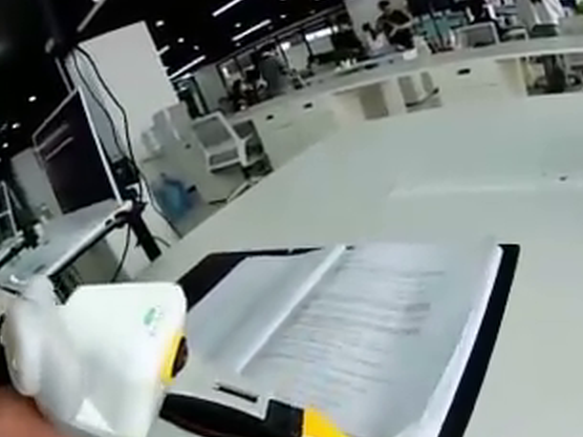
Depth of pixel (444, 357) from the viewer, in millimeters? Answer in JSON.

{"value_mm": 260}

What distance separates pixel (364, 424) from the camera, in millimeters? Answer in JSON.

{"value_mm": 231}

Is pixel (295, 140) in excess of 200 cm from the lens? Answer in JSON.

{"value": true}

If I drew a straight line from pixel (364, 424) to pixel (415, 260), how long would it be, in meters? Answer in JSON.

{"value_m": 0.198}

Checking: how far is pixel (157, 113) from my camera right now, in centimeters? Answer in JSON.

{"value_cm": 396.5}

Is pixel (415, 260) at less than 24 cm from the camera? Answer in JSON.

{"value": false}

